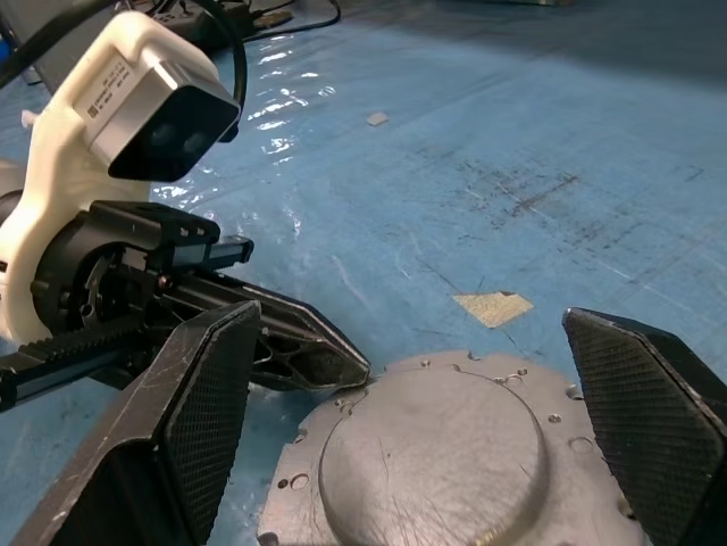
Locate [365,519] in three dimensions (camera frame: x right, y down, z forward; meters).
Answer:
(0.001, 0.054, 0.099)

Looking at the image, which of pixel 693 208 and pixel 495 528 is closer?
pixel 495 528

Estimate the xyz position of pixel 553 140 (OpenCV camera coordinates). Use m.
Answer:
(0.141, -0.097, 0.321)

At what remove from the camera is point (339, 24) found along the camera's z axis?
2.456 feet

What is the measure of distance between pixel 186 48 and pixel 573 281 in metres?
0.19

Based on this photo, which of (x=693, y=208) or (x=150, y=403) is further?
(x=693, y=208)

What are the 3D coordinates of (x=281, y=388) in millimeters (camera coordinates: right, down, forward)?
(-27, 39, 154)

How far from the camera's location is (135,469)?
2.30 inches

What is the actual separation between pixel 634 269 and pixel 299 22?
0.80 m

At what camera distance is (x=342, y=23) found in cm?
75.3

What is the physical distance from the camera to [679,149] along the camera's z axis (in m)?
0.28

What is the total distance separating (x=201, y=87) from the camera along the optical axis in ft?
0.43

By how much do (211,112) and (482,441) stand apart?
4.84 inches

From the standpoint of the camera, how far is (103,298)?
143 mm

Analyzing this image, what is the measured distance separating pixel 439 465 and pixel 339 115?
38.5 cm

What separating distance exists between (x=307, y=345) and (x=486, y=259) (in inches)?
4.99

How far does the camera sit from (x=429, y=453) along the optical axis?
107mm

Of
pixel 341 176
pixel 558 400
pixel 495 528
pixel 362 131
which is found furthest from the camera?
pixel 362 131

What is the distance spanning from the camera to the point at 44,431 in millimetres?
203

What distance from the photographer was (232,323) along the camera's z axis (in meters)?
0.09

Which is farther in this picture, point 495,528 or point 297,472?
point 297,472

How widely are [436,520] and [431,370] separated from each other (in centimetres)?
4.6

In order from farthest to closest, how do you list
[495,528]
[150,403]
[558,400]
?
[558,400] > [495,528] > [150,403]
